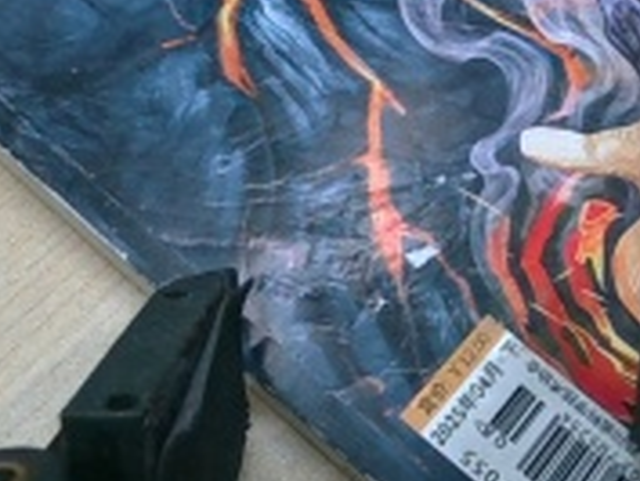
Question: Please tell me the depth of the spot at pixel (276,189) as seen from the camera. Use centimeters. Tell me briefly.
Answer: Along the camera's viewing axis, the spot at pixel (276,189) is 10.4 centimeters out.

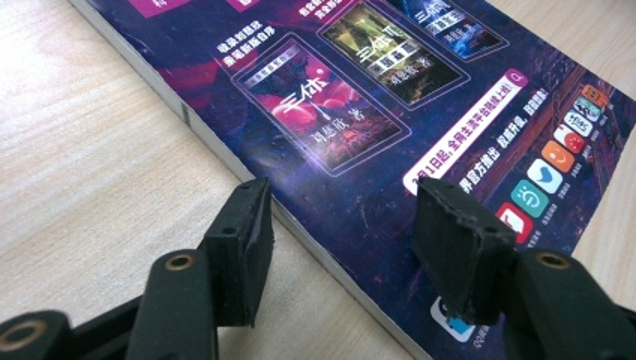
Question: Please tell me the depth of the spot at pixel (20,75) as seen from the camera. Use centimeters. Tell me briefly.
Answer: Along the camera's viewing axis, the spot at pixel (20,75) is 12.0 centimeters out.

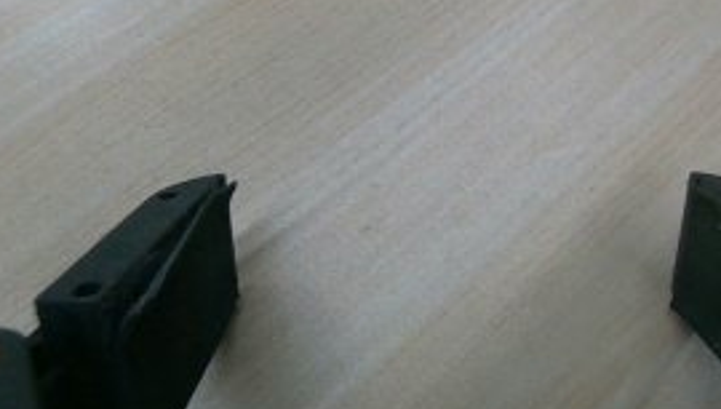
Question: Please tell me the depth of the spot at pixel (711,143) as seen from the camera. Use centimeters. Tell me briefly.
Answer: Along the camera's viewing axis, the spot at pixel (711,143) is 10.8 centimeters out.

